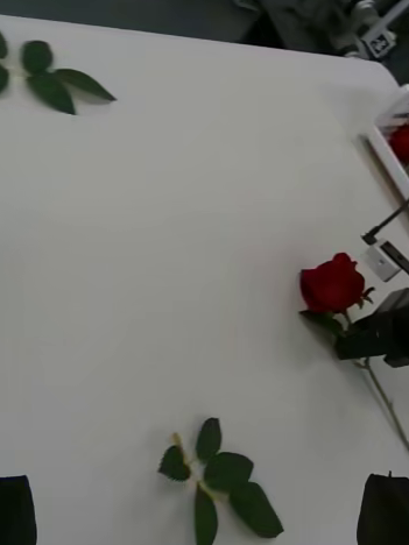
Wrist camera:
pixel (53, 429) camera range = 340 millimetres.
pixel (344, 51) depth = 2376 millimetres.
pixel (204, 172) depth = 570 millimetres.
pixel (157, 311) distance from lens = 441 millimetres.
pixel (300, 212) observed depth = 661 millimetres.
sensor-to-pixel (12, 207) distance = 395 millimetres.
depth at pixel (39, 436) = 332 millimetres.
